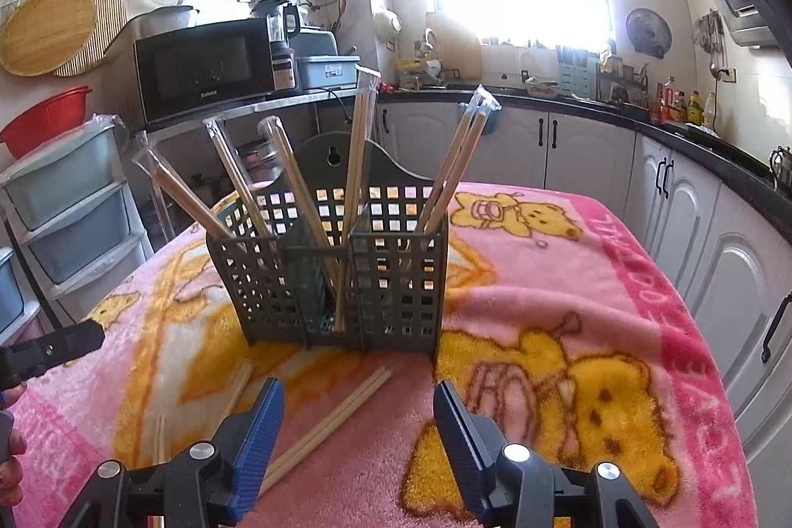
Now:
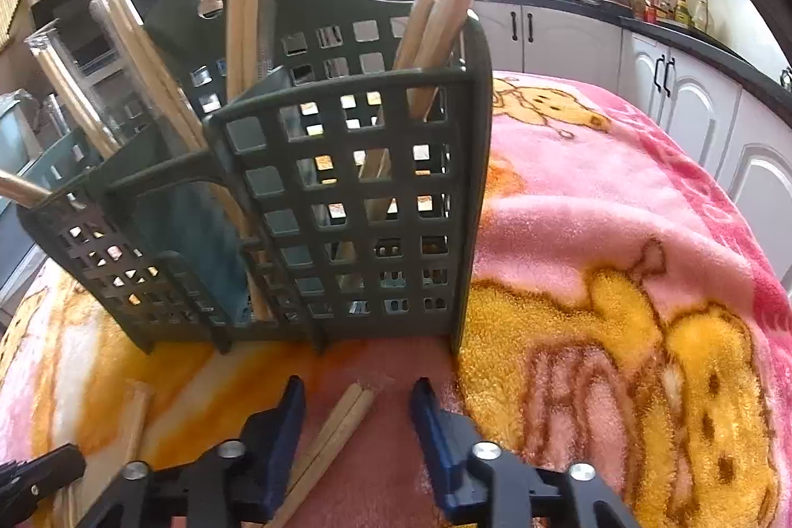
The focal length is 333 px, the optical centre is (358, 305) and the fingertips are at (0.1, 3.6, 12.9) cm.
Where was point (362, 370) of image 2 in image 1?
[386, 361]
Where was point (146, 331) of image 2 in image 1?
[255, 331]
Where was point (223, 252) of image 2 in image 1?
[317, 290]
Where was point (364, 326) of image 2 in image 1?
[390, 340]
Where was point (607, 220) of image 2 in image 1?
[541, 302]
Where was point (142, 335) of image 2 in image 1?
[250, 334]
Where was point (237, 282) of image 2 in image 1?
[320, 308]
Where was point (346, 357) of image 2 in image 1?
[378, 356]
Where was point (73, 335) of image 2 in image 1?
[177, 328]
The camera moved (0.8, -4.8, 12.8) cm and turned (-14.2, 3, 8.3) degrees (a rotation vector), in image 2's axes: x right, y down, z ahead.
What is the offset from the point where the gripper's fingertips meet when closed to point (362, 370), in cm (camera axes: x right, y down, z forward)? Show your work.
Same point in image 1: (386, 361)
Lens distortion: small
Without the rotation = (386, 361) rotated by (14.2, -3, -8.3) degrees = (370, 275)
Shift in y = 275 − 370 = -95 px
Pixels from centre = 275 − 305 = -30 px
Depth = (focal length × move down − pixels from centre × move ahead) / shift = (333 × (-4.8) − (-30) × 12.8) / (-95) = (-1598.4 − (-384)) / (-95) = -1214.4 / (-95) = 12.8 cm
Right of the camera = (x − centre x) × depth / focal length = (362 − 358) × 12.8 / 333 = 0.2 cm
Down from the camera = (y − centre y) × depth / focal length = (370 − 305) × 12.8 / 333 = 2.5 cm
From the fingertips = (right, down, depth) − fingertips = (0.2, 2.5, 12.8) − (0.1, 3.6, 12.9) = (0.1, -1.1, -0.1) cm
If I closed now, would that point be between the fingertips? maybe
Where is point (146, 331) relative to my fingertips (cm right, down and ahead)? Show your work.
Same point in image 1: (255, 331)
Lens distortion: too large to triangulate
Estimated depth ≈ 15.5 cm
Right of the camera ≈ -11.6 cm
Down from the camera ≈ 1.4 cm
From the fingertips = (right, down, depth) − fingertips = (-11.6, 1.4, 15.5) − (0.1, 3.6, 12.9) = (-11.7, -2.2, 2.6) cm
If I closed now, would that point be between the fingertips? no
